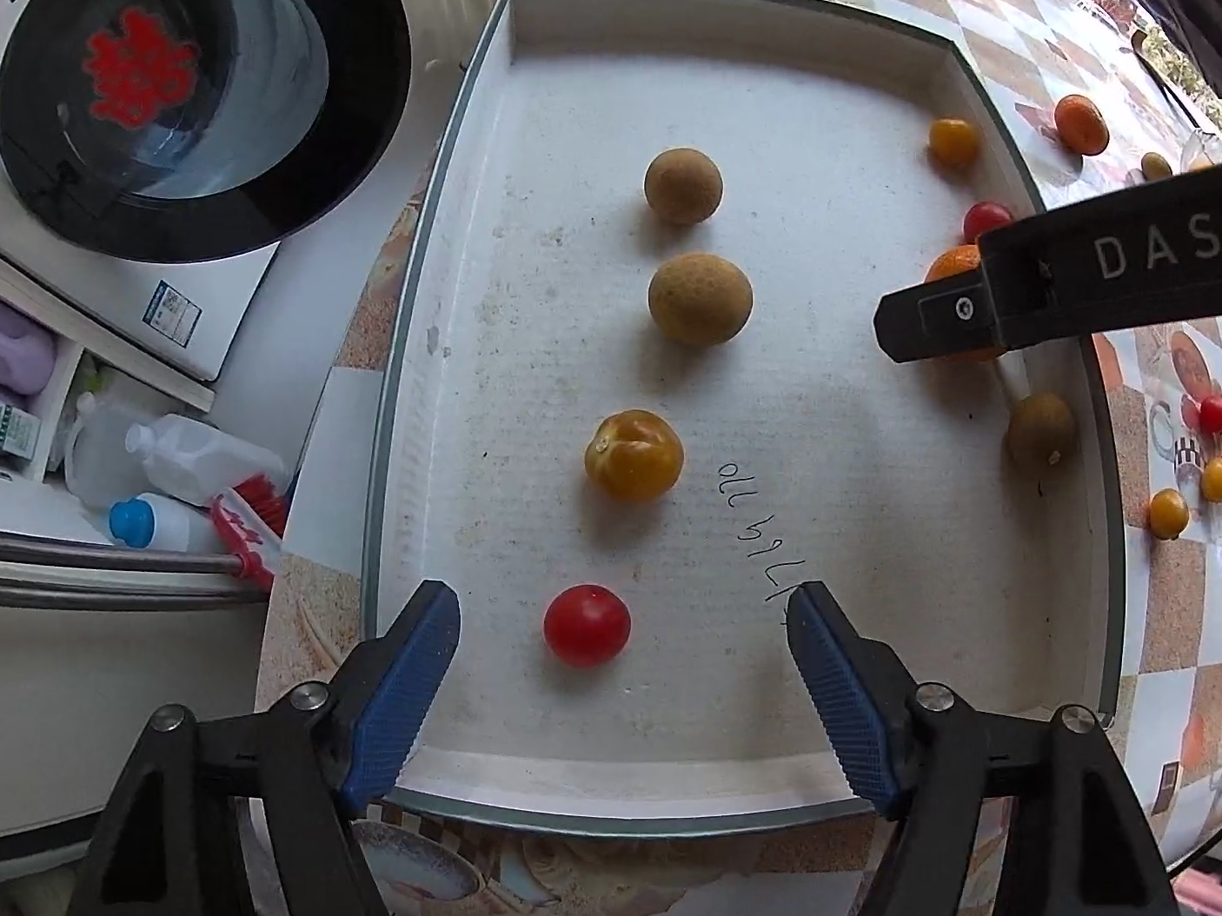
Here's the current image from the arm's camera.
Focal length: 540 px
Is the red tomato located at x=585, y=622 down or up from the yellow cherry tomato located at x=634, y=458 as it appears in the image? down
Which horizontal direction does the white tray located at x=885, y=494 take toward the red tomato located at x=585, y=622 in this image, right or left? left
The yellow cherry tomato located at x=634, y=458 stays put; if you carried the white tray located at x=885, y=494 there, would you move it right or left across the image? left
Quick check: is the yellow cherry tomato located at x=634, y=458 more than 1 cm wide? yes
